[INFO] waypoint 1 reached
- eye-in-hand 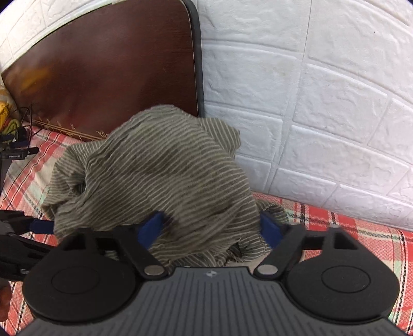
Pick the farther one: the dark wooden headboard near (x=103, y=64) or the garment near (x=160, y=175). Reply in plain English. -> The dark wooden headboard.
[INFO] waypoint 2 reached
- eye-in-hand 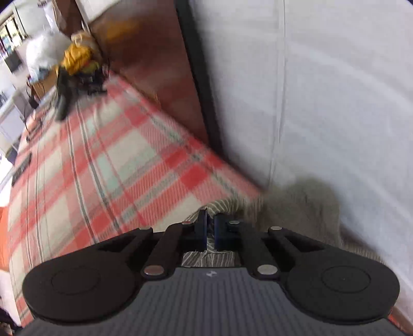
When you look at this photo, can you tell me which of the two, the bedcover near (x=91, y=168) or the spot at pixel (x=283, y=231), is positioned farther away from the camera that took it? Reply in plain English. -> The bedcover near (x=91, y=168) is the farther one.
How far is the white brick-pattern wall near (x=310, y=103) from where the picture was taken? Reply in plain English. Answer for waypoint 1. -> The camera is 16.1 cm from the white brick-pattern wall near (x=310, y=103).
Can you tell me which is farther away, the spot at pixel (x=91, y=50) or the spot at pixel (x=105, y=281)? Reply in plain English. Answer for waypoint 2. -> the spot at pixel (x=91, y=50)
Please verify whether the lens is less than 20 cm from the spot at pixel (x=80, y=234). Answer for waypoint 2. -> No
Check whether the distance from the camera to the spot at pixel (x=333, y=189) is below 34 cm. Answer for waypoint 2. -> Yes
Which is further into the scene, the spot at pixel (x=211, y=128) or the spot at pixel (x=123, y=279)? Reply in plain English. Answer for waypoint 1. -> The spot at pixel (x=211, y=128) lies farther out.
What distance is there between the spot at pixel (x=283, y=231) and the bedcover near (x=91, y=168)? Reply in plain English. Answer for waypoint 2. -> Looks like 34.9 cm.
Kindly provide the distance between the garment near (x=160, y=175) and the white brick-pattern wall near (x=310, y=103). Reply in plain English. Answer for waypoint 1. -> I get 14.9 cm.
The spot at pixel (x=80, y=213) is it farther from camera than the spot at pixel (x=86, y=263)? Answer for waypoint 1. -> Yes
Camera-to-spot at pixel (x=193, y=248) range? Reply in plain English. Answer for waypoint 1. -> It's about 14.4 cm away.
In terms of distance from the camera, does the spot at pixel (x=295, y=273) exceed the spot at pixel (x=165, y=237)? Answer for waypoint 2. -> No
